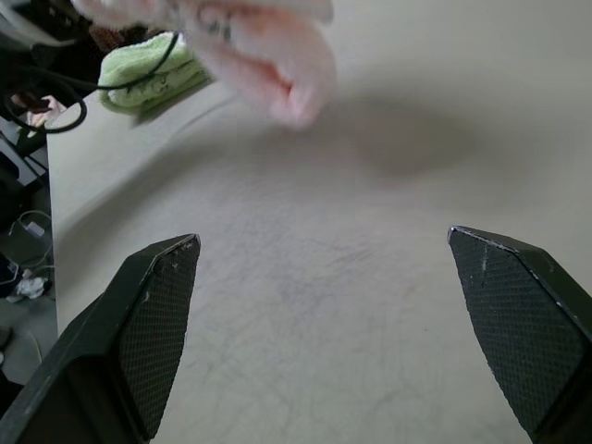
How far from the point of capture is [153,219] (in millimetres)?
314

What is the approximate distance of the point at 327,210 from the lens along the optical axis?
23.5 centimetres

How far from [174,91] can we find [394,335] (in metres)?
0.47

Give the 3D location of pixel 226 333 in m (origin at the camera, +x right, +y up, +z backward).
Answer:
(-0.037, -0.063, -0.204)

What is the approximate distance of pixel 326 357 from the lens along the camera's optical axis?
0.17 m

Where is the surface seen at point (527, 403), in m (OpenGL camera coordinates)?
(0.045, -0.035, -0.069)

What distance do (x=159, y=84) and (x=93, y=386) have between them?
1.660 ft

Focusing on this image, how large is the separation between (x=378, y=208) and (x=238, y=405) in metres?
0.13

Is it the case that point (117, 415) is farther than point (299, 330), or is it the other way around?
point (299, 330)

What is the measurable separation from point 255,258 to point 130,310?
0.560 feet

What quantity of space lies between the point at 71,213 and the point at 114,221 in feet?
0.29

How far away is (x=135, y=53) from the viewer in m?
0.49

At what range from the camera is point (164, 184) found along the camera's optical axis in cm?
34.9

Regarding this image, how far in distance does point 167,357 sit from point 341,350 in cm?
11.2

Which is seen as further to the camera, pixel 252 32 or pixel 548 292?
pixel 252 32

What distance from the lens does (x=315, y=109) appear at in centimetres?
22.2

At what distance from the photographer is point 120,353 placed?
57mm

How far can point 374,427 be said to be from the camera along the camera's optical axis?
143mm

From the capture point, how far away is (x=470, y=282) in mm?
92

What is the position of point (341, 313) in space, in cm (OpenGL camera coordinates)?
(2.5, -4.7, -18.3)

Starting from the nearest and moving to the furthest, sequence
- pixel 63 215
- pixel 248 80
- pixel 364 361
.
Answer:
pixel 364 361 < pixel 248 80 < pixel 63 215

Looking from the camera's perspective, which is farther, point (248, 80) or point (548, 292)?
point (248, 80)

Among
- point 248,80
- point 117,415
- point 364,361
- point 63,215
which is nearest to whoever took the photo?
point 117,415
